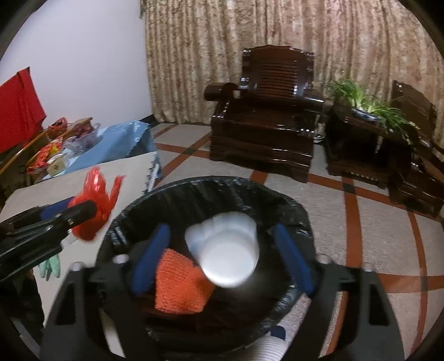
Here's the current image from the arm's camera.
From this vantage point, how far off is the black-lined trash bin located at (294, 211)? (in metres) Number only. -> 0.246
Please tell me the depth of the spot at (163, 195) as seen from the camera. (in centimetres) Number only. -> 34.9
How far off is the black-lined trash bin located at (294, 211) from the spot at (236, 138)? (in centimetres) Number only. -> 102.5
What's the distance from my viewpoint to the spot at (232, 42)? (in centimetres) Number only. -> 137.4
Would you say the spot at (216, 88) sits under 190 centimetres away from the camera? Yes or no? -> yes
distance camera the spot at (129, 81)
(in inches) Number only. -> 71.4
